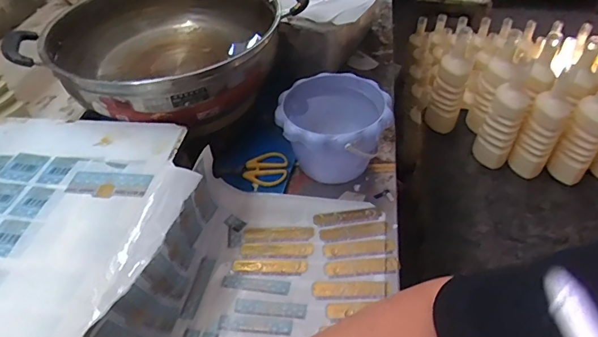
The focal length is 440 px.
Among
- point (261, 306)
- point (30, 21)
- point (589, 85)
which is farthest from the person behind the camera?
point (30, 21)

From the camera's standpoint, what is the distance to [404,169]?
1.512 m

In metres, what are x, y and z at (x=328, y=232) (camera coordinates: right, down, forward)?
(0.040, 0.085, 0.594)

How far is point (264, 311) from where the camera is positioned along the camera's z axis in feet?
1.701

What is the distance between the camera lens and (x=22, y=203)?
48.8 cm

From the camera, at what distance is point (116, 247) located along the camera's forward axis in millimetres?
438

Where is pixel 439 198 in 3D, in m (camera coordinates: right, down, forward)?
(0.319, 0.068, 1.009)

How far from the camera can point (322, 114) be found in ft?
2.119

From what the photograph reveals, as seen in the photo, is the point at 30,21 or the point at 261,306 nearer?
the point at 261,306

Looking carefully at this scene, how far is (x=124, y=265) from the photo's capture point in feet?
1.394

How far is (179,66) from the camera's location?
682 millimetres

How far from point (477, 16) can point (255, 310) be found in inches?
75.88

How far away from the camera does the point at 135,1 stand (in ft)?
2.395

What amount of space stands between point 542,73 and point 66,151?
3.507ft

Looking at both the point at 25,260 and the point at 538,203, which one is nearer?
the point at 25,260

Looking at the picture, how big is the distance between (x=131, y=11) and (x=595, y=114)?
89.7 centimetres

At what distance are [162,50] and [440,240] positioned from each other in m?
0.701

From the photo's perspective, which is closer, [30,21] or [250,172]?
[250,172]

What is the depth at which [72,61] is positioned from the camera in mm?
655

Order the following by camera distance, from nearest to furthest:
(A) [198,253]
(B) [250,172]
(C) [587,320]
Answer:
(C) [587,320] → (A) [198,253] → (B) [250,172]

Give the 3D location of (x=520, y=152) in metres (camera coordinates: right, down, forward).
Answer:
(0.492, -0.035, 0.985)

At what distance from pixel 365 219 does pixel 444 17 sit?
142.8 centimetres

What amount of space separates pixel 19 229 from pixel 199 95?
9.62 inches
